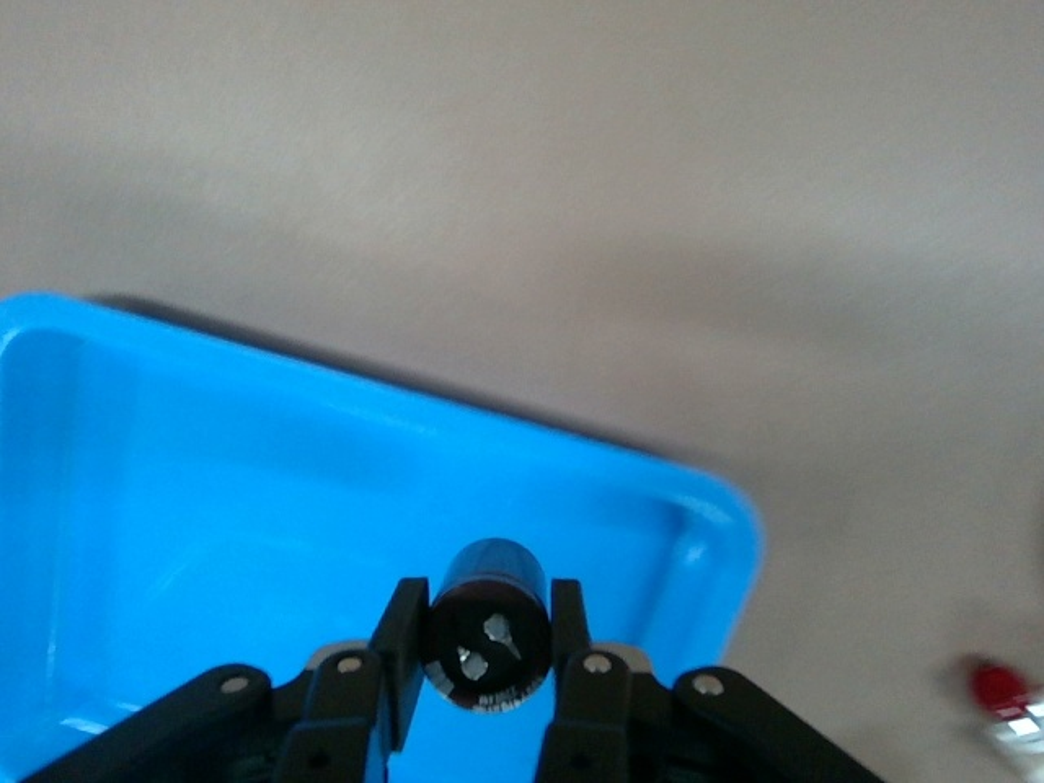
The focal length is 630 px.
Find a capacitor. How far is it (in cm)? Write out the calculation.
Position in the image: (491, 654)
Opposite edges: (428, 625), (550, 625)
Apparent size = 550 − 428 = 122 px
Real size ≈ 2.8 cm
Distance = focal length × real size ÷ apparent size = 630 × 2.8 ÷ 122 = 14.5 cm
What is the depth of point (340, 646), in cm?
13.1
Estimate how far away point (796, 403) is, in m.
0.276
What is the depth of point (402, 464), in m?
0.289
